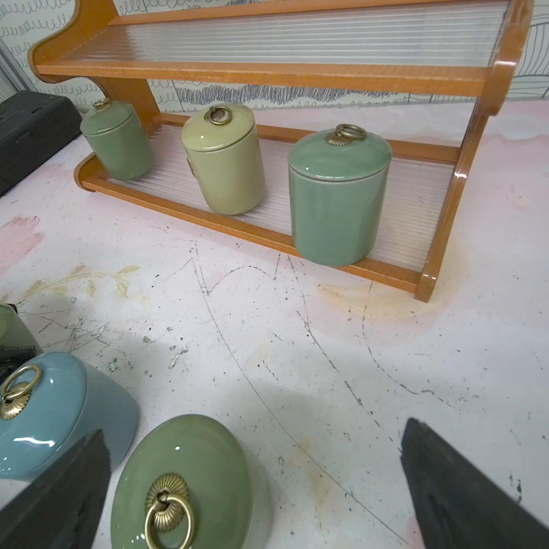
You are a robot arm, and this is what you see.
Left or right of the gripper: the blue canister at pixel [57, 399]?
left

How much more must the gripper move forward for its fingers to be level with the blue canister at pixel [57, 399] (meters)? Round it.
roughly 0.08 meters

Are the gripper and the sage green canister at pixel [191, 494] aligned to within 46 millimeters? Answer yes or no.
no

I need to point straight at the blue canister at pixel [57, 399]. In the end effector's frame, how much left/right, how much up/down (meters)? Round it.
0.13 meters to the left, 0.07 meters down

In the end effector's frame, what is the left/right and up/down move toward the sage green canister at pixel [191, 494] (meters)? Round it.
0.03 meters to the left, 0.07 meters down

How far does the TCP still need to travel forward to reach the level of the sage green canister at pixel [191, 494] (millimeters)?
roughly 24 millimeters

